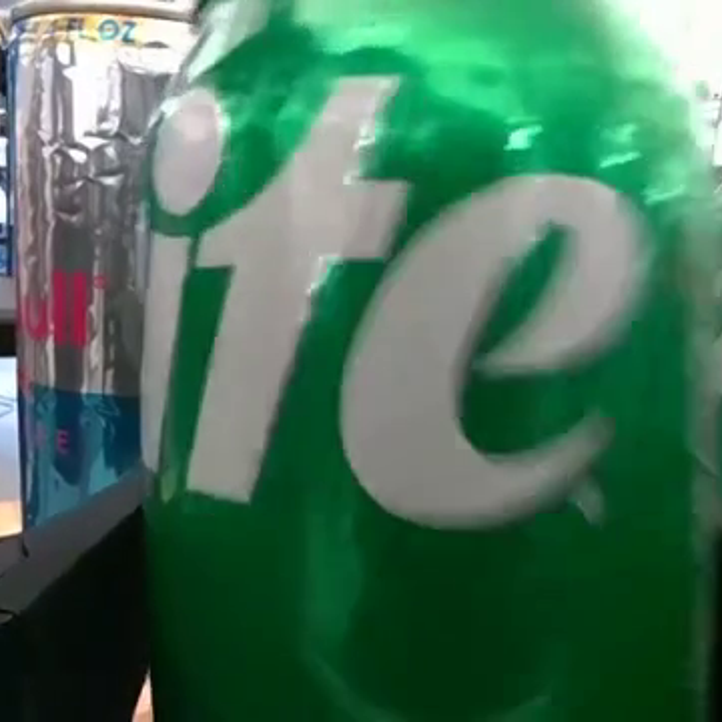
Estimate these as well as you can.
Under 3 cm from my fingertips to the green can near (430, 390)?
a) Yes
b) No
b) No
